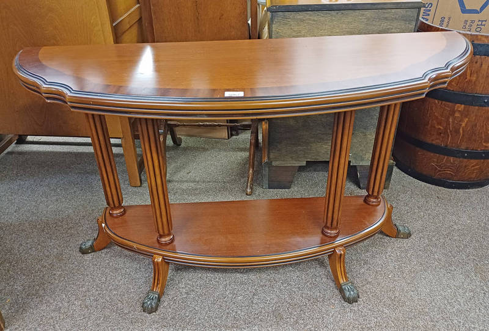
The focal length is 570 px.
(1) Estimate the camera's range to the turned chair leg at (252, 156).
Solution: Around 2.29 metres
(2) Is the wooden plank at (244, 225) further away from the camera than the polished wooden table top? True or false?
Solution: True
(3) Which is further off, the spot at pixel (426, 165) or the spot at pixel (425, 245)?
Solution: The spot at pixel (426, 165)
(4) What's the range from the camera to the spot at pixel (55, 170)?
Solution: Around 2.45 metres
(5) Guess how far the spot at pixel (195, 12) is from the lens.
Solution: Around 2.22 metres
(6) How far is the spot at pixel (426, 165) located from the wooden plank at (244, 225)?
Solution: Around 0.85 metres
(7) How far is the turned chair leg at (252, 156) from the spot at pixel (425, 245)?
Solution: Around 0.75 metres
(8) How far do you reckon the spot at pixel (195, 12) is from the polished wooden table top at (244, 76)?
Solution: Around 0.83 metres
